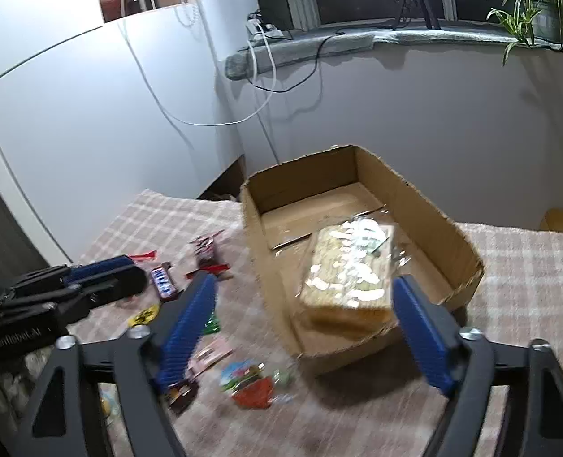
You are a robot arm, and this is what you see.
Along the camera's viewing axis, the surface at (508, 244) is 23cm out.
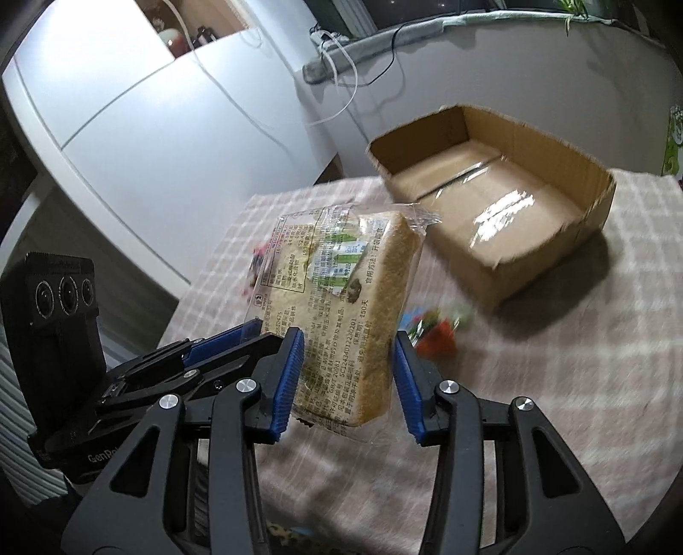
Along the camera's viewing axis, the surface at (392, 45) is 45cm out.
